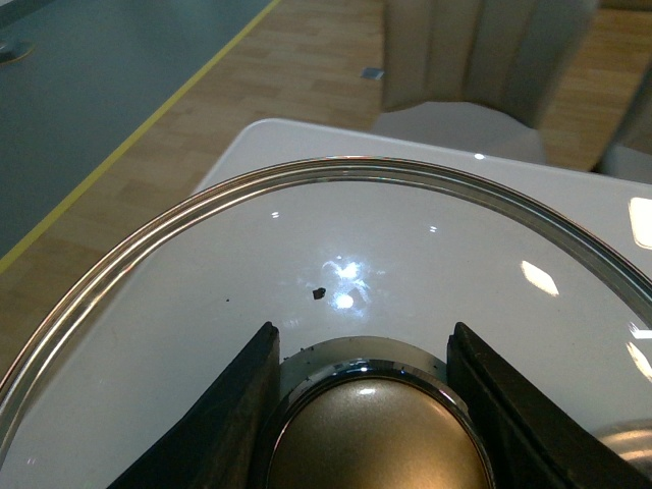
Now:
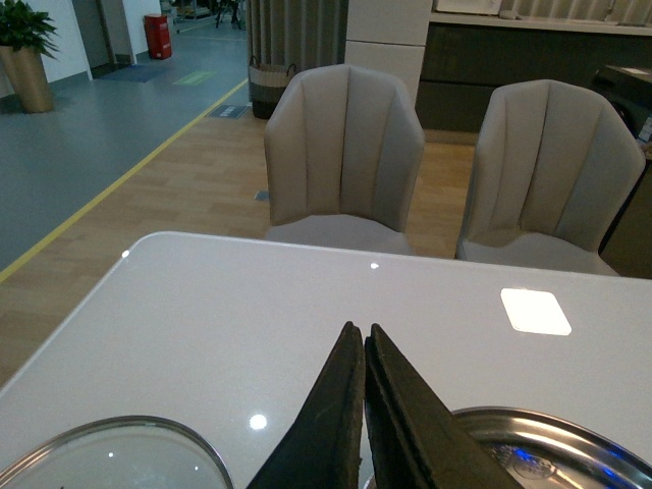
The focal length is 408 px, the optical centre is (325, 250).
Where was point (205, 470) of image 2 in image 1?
hidden
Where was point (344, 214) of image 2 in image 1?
[467, 102]
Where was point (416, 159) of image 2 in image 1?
[576, 33]
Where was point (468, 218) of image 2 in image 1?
[628, 116]
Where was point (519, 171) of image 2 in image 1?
out of view
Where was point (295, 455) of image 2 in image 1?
on the gripper
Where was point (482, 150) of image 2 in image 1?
out of view
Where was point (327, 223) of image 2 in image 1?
[445, 112]
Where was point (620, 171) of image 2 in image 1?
out of view
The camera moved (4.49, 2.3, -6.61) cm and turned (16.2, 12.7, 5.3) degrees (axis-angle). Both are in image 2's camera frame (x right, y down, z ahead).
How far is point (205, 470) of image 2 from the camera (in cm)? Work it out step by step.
Match in image 1: hidden, so can't triangulate
Estimated depth ≈ 37.7 cm
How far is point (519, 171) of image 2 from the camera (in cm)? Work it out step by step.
Match in image 1: out of view, so can't triangulate
Estimated depth ≈ 126.5 cm
